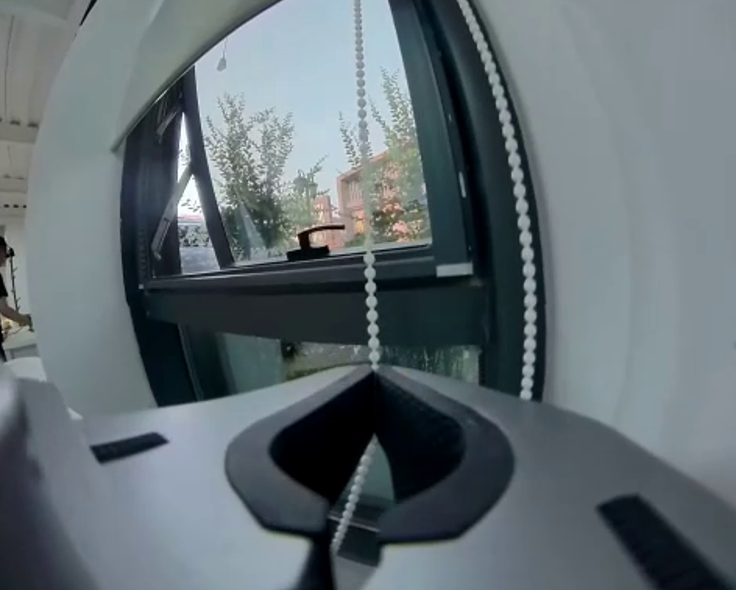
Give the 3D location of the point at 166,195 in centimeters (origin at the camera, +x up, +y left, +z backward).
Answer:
(24.0, 54.9, -48.6)

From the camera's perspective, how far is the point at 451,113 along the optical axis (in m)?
0.17

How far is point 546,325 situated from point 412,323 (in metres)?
0.12

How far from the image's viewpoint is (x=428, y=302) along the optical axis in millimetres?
232

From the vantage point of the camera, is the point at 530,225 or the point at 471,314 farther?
the point at 471,314

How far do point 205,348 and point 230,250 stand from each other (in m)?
0.30

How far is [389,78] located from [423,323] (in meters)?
0.43

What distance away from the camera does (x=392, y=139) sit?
0.37 metres

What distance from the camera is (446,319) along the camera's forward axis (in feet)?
0.75

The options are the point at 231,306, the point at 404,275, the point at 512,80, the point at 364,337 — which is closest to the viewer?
the point at 512,80

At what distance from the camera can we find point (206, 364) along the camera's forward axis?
62.7 centimetres

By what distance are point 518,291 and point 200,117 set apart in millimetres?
858

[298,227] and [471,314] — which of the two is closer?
[471,314]

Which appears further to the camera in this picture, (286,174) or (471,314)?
(286,174)

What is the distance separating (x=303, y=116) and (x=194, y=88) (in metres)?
0.45

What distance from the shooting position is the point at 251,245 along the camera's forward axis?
0.60 metres

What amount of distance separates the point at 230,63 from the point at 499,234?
2.535 ft

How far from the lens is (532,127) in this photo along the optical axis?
0.11 m

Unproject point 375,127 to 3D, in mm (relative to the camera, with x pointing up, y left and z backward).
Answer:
(309, -11, -368)

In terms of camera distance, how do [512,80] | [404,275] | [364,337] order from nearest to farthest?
[512,80] → [404,275] → [364,337]

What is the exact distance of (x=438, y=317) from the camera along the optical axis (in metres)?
0.23

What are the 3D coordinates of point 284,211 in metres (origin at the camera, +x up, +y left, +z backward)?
(0.194, 0.202, -0.522)

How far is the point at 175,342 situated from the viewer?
0.55m
